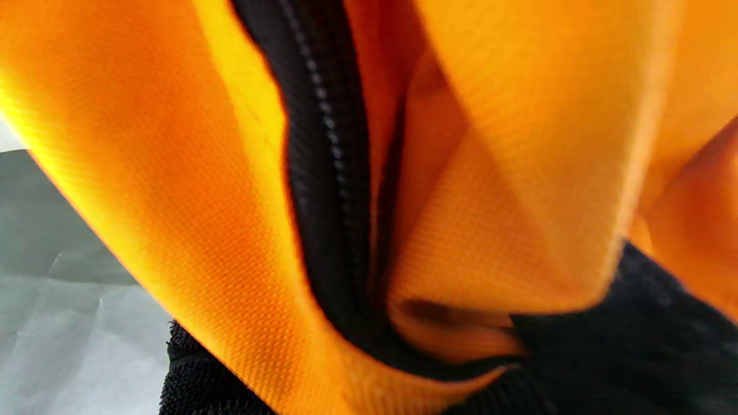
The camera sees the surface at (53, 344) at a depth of 43 cm.
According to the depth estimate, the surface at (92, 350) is 45 cm from the camera.
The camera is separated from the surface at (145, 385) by 50 cm.
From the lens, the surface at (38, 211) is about 42 cm away.
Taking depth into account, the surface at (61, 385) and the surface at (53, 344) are 6 cm apart.
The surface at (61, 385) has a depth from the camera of 44 cm.
